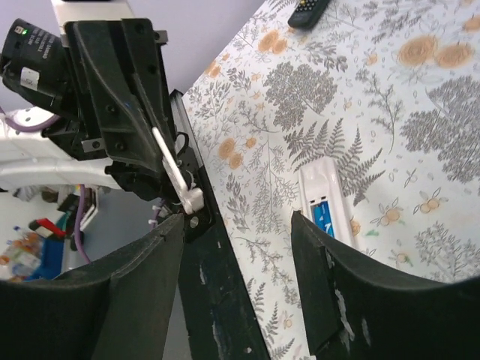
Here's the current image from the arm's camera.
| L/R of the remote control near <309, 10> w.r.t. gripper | Right |
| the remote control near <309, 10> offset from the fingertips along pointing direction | 42.4 centimetres |
